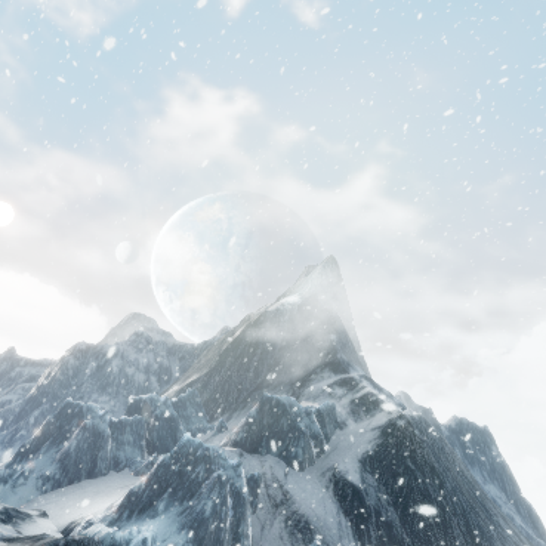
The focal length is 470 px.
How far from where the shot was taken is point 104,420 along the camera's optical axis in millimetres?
36681

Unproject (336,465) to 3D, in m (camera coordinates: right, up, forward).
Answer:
(3.61, -12.12, 31.82)

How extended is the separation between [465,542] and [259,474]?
11.3 m

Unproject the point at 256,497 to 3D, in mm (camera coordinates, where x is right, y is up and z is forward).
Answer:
(-1216, -12744, 28142)

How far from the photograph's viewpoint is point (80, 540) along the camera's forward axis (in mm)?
17394

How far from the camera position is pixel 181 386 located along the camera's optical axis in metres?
50.1

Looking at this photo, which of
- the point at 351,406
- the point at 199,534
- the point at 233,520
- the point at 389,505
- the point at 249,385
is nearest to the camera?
the point at 199,534

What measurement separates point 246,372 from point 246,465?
19.9 meters

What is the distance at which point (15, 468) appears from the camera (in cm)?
3117

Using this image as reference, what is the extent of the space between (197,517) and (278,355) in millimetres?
29631

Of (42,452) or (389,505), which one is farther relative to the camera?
(42,452)

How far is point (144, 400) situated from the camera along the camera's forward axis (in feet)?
143

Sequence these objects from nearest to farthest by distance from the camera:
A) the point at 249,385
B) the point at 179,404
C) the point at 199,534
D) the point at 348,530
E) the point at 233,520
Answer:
the point at 199,534, the point at 233,520, the point at 348,530, the point at 179,404, the point at 249,385

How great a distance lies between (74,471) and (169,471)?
10.6 meters

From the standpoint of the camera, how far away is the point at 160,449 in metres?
39.7

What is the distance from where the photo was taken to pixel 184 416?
44119 mm

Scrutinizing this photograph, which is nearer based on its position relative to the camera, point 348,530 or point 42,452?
point 348,530

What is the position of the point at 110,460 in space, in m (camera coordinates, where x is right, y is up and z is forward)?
(-12.26, -14.08, 35.11)

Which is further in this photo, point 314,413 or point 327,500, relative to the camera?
point 314,413

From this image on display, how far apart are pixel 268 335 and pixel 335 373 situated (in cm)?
1068

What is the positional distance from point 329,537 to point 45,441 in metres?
21.3

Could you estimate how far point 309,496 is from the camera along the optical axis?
1140 inches

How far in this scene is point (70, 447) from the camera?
109ft
